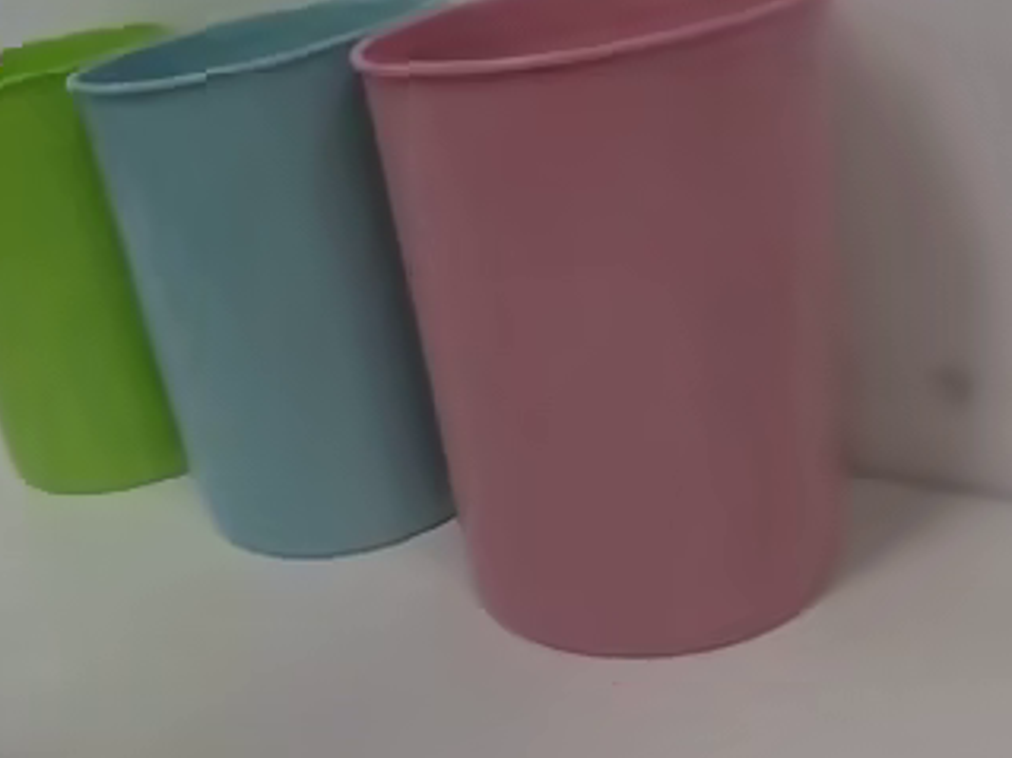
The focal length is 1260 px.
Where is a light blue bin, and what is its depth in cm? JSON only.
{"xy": [249, 201], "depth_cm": 49.7}
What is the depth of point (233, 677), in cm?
50.9
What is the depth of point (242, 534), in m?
0.595
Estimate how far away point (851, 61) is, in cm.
47.0
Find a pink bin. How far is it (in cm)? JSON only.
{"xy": [620, 258], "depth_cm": 39.1}
